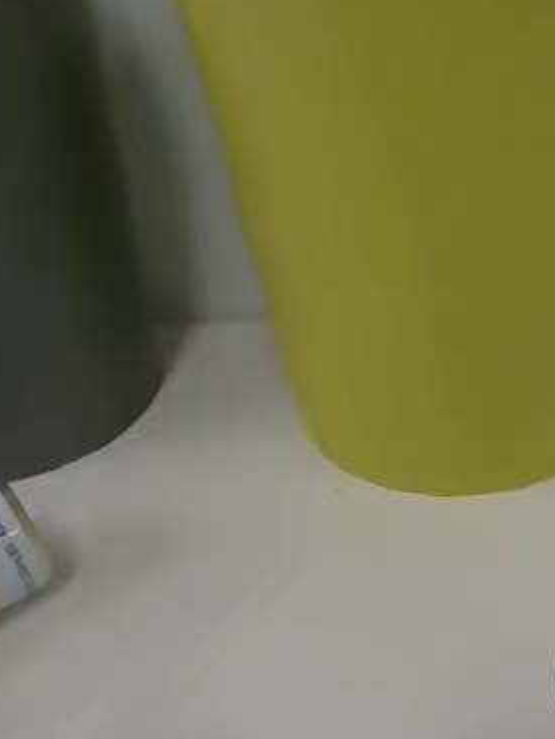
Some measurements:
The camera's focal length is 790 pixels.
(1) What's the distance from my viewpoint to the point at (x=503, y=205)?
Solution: 263 mm.
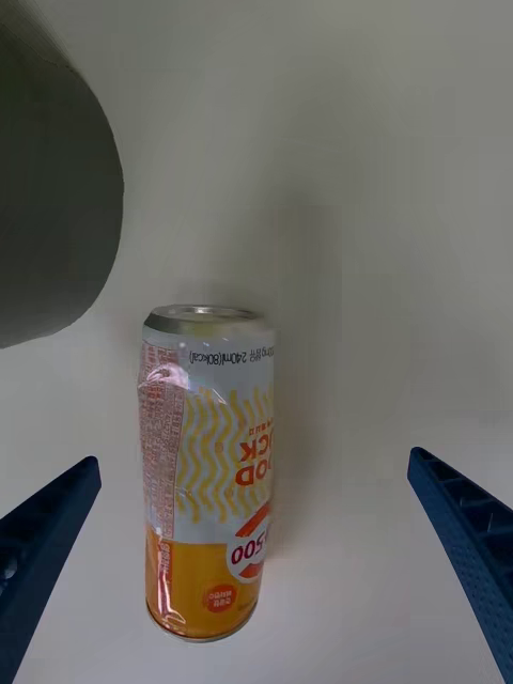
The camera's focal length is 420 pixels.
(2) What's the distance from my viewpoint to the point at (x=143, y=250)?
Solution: 207 mm.
